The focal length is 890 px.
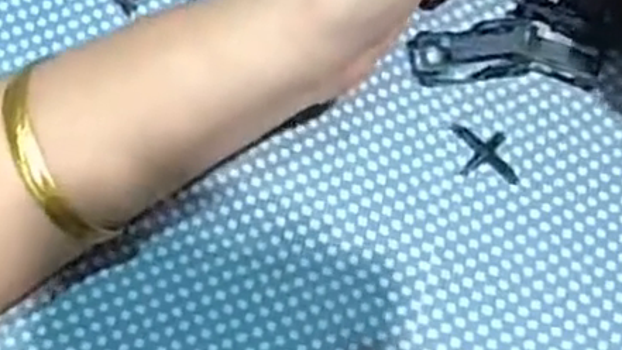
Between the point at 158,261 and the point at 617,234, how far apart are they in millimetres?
156

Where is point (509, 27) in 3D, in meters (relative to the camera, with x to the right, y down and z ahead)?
(0.072, -0.053, 0.319)

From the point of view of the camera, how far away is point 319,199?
11.96 inches

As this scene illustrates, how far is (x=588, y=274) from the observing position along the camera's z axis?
0.972 feet

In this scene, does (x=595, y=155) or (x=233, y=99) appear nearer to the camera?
(x=233, y=99)

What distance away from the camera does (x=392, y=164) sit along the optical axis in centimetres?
30.8

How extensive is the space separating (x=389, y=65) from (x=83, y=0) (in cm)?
11.5

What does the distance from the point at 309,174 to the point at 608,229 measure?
0.104 m

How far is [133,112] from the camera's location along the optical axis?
23.7 centimetres

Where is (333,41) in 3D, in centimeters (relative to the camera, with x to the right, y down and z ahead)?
(0.6, -3.5, 23.2)

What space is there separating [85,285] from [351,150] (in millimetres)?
101

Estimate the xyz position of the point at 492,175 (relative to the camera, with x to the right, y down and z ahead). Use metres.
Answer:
(0.063, 0.000, 0.306)

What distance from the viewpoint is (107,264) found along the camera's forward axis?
30.0 centimetres

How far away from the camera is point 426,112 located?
31.3cm

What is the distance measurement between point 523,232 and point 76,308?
15.2cm

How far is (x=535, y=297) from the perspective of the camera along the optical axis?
0.295m

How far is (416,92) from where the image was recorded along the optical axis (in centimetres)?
31.5

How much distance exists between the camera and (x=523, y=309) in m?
0.293

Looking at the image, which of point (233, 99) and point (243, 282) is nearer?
point (233, 99)

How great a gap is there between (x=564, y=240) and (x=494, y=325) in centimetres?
3.8

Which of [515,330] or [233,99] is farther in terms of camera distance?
[515,330]
